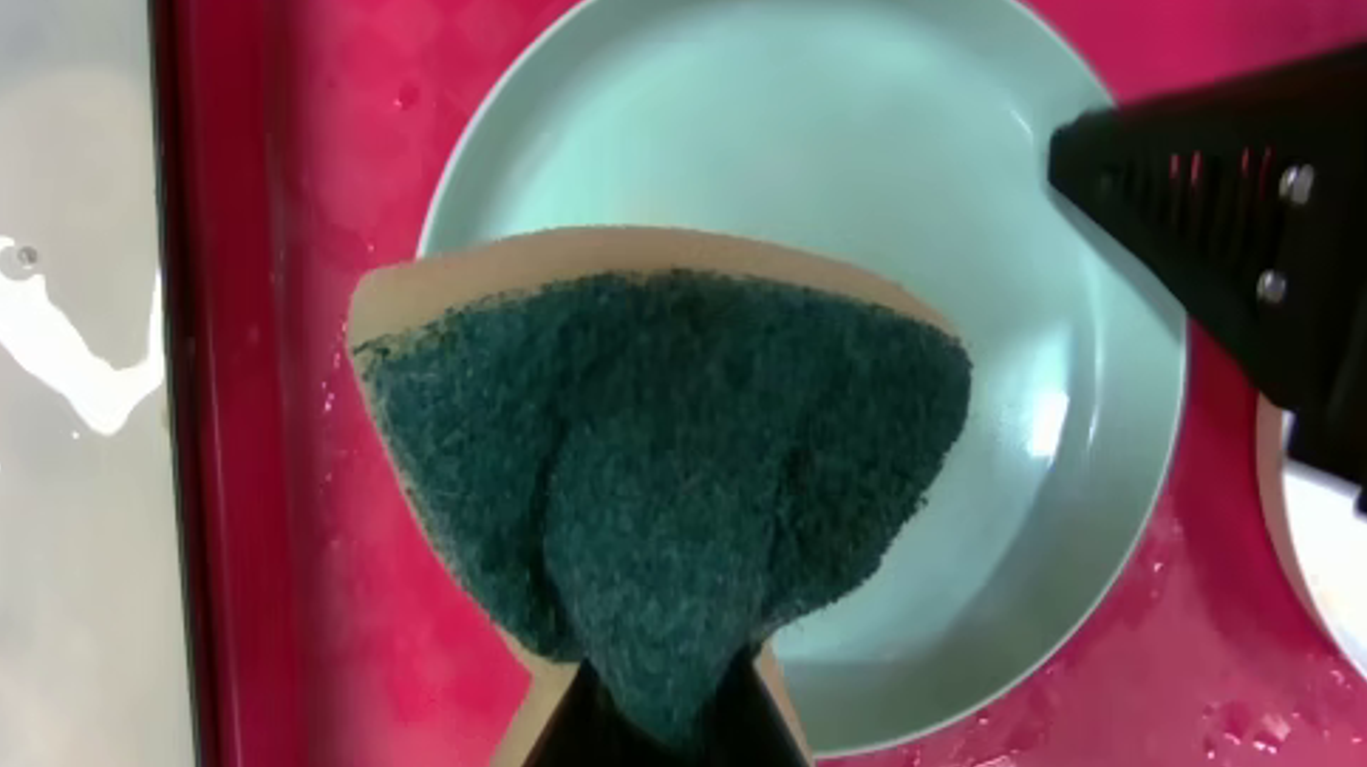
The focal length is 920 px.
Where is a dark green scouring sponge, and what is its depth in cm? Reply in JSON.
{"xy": [666, 431], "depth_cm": 7.5}
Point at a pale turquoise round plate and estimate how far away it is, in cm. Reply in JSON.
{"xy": [799, 91], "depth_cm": 21.6}
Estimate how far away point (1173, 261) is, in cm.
19.2
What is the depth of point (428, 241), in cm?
19.2
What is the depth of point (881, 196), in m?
0.223
